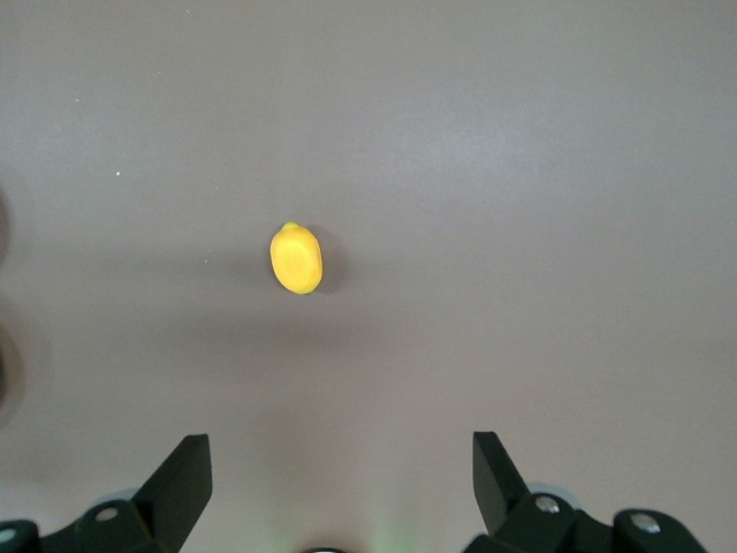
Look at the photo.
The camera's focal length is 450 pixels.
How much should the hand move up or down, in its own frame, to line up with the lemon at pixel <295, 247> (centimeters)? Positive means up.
5.3
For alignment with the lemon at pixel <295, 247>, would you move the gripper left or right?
left
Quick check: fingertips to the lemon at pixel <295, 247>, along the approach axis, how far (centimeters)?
38.4
